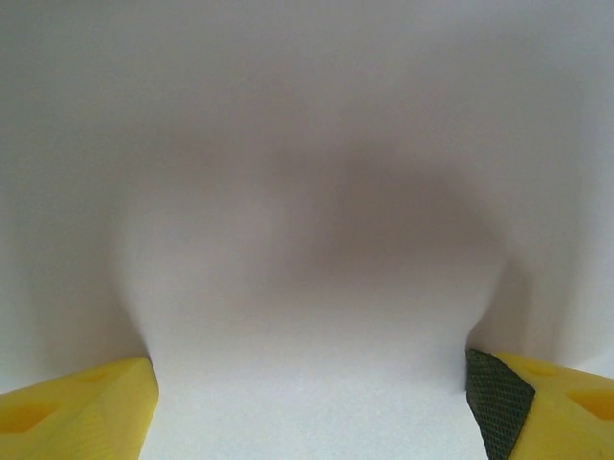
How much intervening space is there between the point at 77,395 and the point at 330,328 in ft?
0.17

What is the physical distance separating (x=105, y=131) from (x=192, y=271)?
0.108 feet

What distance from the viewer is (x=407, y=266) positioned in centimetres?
8.2

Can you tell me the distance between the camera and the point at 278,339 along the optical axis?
87mm

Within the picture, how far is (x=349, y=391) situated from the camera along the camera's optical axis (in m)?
0.09

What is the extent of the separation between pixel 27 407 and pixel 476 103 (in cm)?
10.1

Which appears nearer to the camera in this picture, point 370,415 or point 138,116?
point 138,116

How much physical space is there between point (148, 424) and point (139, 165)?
0.201ft

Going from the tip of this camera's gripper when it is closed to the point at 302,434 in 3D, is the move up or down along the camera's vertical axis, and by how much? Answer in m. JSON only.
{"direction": "down", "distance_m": 0.018}

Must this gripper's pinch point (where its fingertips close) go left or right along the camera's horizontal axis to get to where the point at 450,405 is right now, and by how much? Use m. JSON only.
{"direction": "right", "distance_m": 0.035}

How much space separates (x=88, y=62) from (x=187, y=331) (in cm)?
5.8

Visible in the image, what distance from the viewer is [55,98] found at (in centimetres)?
7.0

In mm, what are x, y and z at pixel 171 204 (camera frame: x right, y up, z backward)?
(-28, 5, -77)

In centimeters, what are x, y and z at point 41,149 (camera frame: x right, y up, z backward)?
(-5.3, 1.6, -7.3)

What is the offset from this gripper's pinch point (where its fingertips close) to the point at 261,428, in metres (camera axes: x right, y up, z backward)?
(-0.014, -0.016, -0.003)

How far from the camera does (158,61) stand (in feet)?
0.22

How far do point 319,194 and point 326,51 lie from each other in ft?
0.09

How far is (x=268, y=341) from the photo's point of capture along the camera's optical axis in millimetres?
88

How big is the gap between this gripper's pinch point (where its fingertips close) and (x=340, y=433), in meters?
0.02

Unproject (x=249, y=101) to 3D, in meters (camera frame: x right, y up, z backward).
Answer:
(-0.011, 0.024, -0.070)

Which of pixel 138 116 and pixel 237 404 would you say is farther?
pixel 237 404

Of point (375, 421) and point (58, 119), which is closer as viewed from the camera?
point (58, 119)

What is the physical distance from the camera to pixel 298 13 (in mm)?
66

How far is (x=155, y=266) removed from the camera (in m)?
0.08

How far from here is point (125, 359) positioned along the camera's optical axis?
8.7 centimetres
